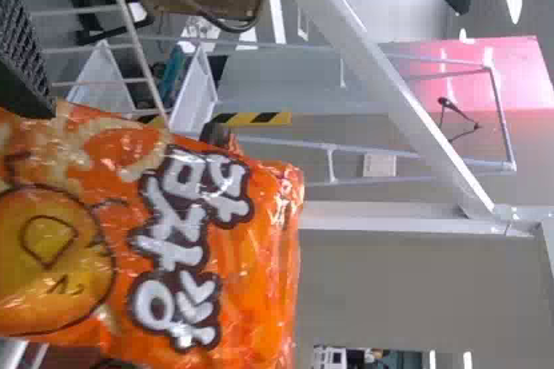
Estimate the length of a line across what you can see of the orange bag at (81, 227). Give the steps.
Physical span ≈ 13.4 cm
Edge pixels: (62, 344), (101, 112)
Span in pixels = √((101 - 62)² + (344 - 112)²) = 235 px
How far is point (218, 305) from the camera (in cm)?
29.4
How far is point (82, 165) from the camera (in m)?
0.28
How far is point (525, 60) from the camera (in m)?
2.29
